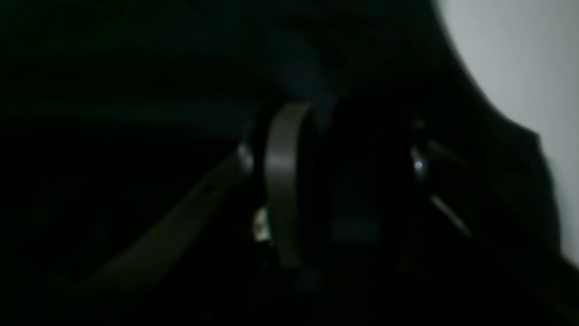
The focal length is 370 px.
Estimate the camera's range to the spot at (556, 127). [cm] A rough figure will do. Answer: 21
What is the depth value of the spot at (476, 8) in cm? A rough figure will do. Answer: 21
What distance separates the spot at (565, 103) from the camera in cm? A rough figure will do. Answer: 21
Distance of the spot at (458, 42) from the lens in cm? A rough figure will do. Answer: 20
